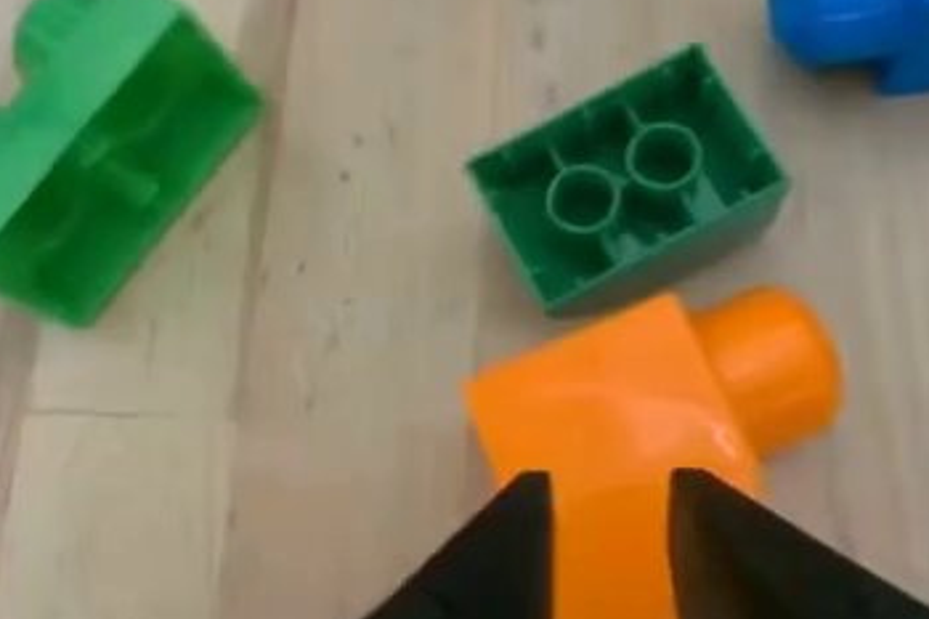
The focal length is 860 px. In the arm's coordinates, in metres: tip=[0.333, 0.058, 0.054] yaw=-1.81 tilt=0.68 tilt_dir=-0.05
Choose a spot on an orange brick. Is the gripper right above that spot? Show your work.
Orange brick: pixel (633, 415)
Spot straight below the gripper: (616, 520)
Offset right in the image ≈ 0.003 m
Offset up in the image ≈ 0.015 m
Image right, in the arm's axes = (cos(yaw), sin(yaw)) = (cos(-1.81), sin(-1.81)) = (-0.237, -0.972)
Image up, in the arm's axes = (-sin(yaw), cos(yaw)) = (0.972, -0.237)
Move = offset right * image right + offset up * image up = 0.003 * (-0.237, -0.972) + 0.015 * (0.972, -0.237) = (0.014, -0.006) m
Goal = tip + move = (0.333, 0.058) + (0.014, -0.006) = (0.347, 0.052) m
Length of the move = sqrt(0.014^2 + (-0.006)^2) = 0.015 m
Lined up (within 0.02 m)? 0.015 < 0.02, so yes
